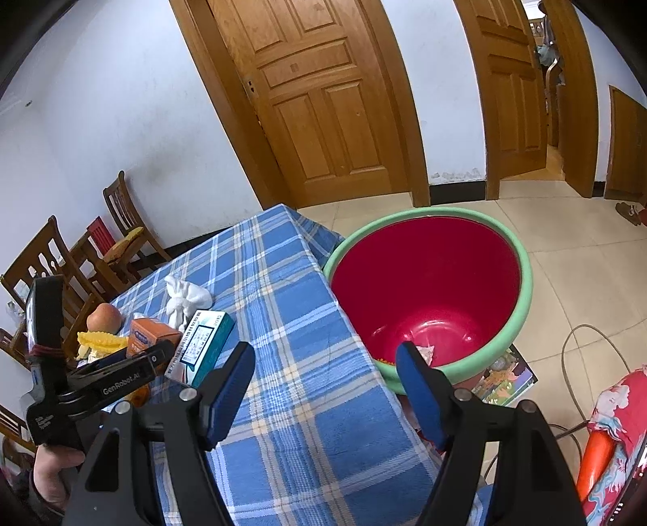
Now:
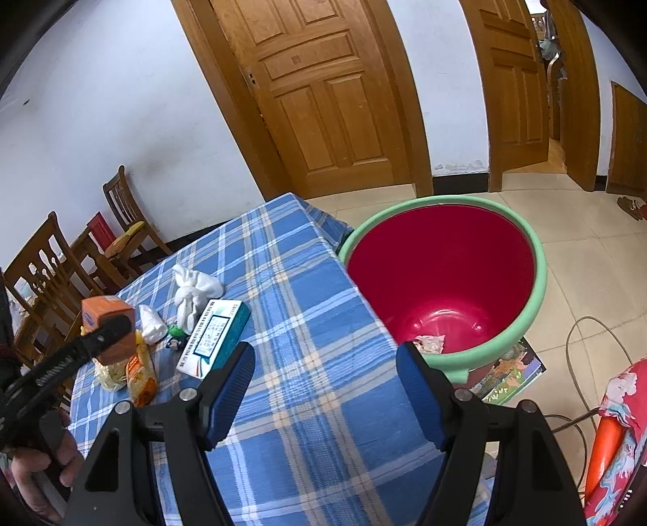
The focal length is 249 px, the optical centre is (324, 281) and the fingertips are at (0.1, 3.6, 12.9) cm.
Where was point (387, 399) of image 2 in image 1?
[359, 413]
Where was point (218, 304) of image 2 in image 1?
[204, 314]
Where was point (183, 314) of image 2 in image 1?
[174, 324]
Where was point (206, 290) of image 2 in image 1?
[196, 301]
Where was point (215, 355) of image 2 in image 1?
[200, 363]
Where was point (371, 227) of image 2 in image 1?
[358, 239]
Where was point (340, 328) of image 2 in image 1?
[319, 342]
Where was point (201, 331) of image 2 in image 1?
[188, 340]
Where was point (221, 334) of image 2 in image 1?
[205, 343]
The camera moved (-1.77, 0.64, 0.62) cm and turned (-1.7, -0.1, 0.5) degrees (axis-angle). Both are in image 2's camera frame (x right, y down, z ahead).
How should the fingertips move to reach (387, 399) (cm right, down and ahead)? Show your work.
Match in image 1: (359, 413)
Lens distortion: too large to triangulate
Depth by eye ≈ 15.3 cm
Right of the camera ≈ 4.4 cm
Down from the camera ≈ 8.1 cm
Offset = (right, down, depth) − fingertips = (4.4, 8.1, 15.3) − (0.1, 3.6, 12.9) = (4.3, 4.5, 2.4) cm
Would closing now pinch that exact spot? no
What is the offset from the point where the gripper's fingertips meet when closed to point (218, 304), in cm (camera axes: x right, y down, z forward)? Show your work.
Match in image 1: (204, 314)
Lens distortion: too large to triangulate
Depth by eye ≈ 24.8 cm
Right of the camera ≈ -11.3 cm
Down from the camera ≈ 2.4 cm
Offset = (right, down, depth) − fingertips = (-11.3, 2.4, 24.8) − (0.1, 3.6, 12.9) = (-11.4, -1.2, 11.9) cm
Would closing now pinch that exact spot? no
